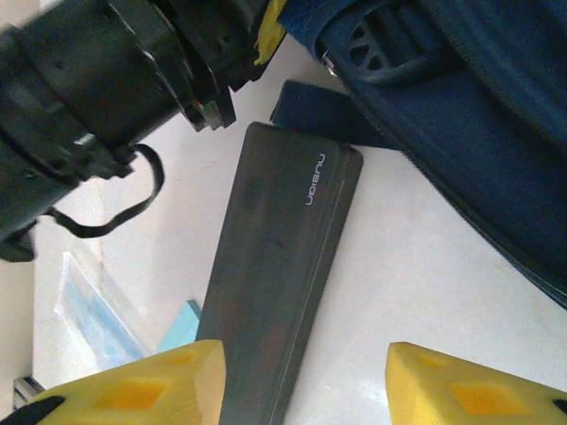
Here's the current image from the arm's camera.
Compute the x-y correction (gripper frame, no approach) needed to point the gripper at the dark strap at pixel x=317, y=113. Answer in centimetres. Aligning the claw with the dark strap at pixel x=317, y=113 in the tool frame takes 0.6 centimetres to the right and 3.6 centimetres up.
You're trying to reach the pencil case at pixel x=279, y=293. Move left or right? The pencil case at pixel x=279, y=293 lies to the gripper's left.
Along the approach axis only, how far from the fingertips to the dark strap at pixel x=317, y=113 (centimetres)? Only counting the approach direction, the dark strap at pixel x=317, y=113 is forward of the fingertip plane by 14.5 centimetres.
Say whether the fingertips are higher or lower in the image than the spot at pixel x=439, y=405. The fingertips are higher in the image.
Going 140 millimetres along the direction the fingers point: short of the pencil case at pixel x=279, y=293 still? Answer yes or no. no
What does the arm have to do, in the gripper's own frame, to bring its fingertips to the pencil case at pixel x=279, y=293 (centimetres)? Measured from the fingertips in gripper coordinates, the pencil case at pixel x=279, y=293 lies 1.4 centimetres to the left, 5.4 centimetres down and 10.0 centimetres forward.
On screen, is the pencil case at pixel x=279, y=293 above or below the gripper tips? The pencil case at pixel x=279, y=293 appears above the gripper tips in the photo.
